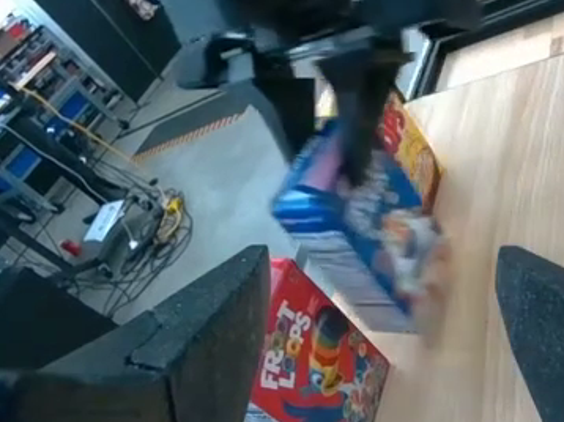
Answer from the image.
the red box located at 322,370 approach depth from fingertips: 135 mm.
horizontal and vertical TCP correction for the red box located at 322,370: Left by 20 mm / down by 144 mm.
range to the blue box located at 371,241 from gripper tips: 181 mm.
